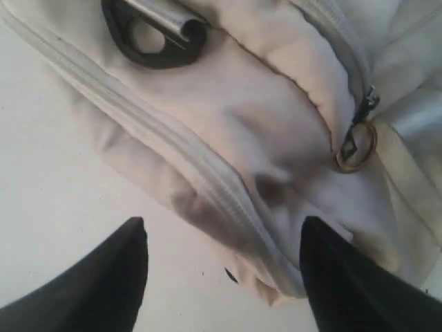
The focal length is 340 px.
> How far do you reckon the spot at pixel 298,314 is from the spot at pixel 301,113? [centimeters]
19.1
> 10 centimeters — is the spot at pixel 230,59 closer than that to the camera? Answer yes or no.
No
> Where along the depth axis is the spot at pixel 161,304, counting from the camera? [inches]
10.5
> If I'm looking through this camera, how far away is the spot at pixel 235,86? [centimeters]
15.0
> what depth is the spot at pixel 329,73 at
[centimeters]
14.4
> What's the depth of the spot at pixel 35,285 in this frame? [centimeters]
26.5
